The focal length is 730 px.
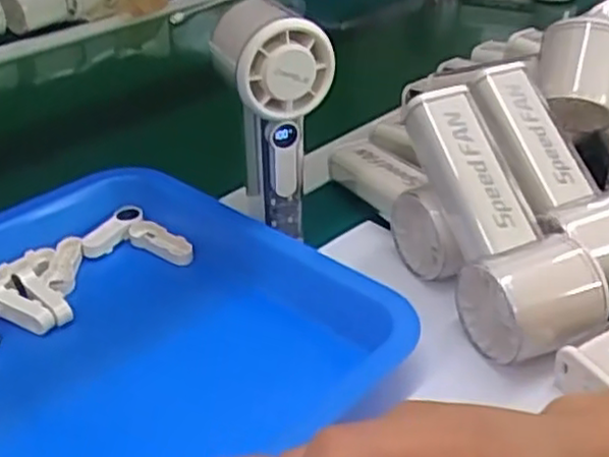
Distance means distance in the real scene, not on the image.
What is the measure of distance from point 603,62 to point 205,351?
0.332 metres

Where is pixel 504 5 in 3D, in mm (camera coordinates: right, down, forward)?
(274, -306, 1001)

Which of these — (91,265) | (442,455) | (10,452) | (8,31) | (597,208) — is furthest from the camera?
(8,31)

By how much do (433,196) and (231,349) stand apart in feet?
0.475

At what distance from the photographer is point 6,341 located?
0.405 meters

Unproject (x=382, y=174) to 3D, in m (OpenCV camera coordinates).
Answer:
(0.052, -0.036, 0.494)

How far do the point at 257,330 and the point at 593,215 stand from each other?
7.95 inches

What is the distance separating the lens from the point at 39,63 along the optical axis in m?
0.916

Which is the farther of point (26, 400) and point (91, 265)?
point (91, 265)

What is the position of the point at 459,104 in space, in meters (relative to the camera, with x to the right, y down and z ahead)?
(0.087, -0.069, 0.408)

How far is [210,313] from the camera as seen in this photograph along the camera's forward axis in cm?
43.4

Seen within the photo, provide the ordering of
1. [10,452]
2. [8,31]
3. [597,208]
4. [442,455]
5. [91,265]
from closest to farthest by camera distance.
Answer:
[442,455] < [10,452] < [597,208] < [91,265] < [8,31]

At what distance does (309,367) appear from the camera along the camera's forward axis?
1.294ft

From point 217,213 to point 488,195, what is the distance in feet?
0.561

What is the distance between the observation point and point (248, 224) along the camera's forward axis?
1.457 ft

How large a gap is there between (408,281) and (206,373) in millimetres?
136

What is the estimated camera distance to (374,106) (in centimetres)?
137.9

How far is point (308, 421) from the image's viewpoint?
0.380 metres

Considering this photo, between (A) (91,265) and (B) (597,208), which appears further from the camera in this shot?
(A) (91,265)

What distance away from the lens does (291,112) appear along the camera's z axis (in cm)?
41.2

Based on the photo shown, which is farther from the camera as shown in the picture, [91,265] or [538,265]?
[91,265]

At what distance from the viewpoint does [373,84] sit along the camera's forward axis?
4.314 feet

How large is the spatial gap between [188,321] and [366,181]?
0.512 feet
